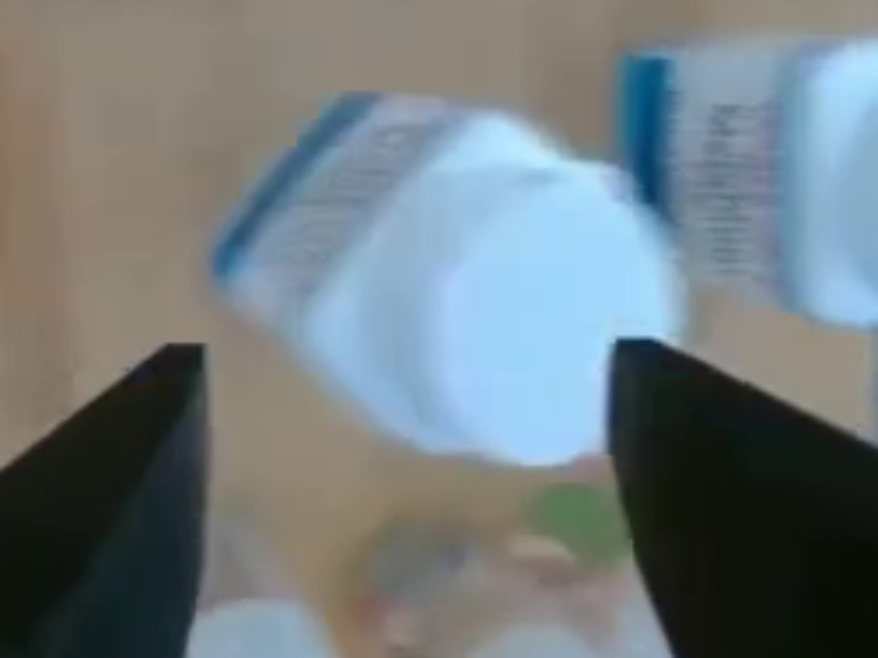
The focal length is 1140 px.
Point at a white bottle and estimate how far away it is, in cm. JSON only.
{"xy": [876, 176], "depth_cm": 17.7}
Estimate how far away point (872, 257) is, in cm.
18.3
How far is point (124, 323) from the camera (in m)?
0.216
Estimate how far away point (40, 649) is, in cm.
6.2
